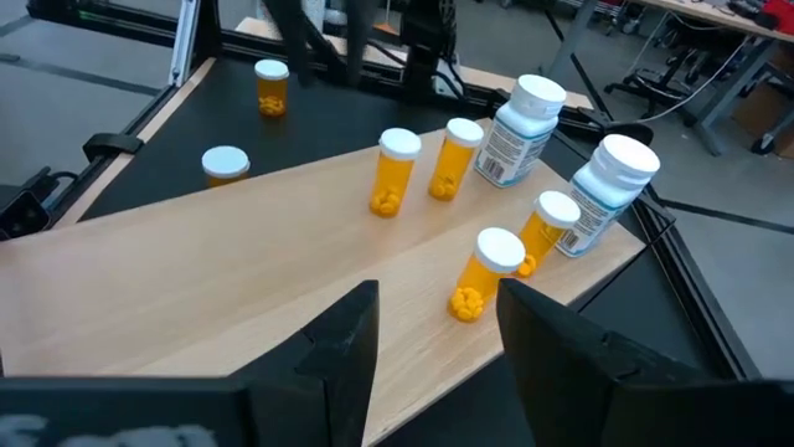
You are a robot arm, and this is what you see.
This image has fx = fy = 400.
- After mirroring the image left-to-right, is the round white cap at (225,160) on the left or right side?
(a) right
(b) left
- (a)
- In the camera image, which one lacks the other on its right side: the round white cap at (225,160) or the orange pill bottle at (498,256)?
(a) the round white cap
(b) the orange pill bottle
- (b)
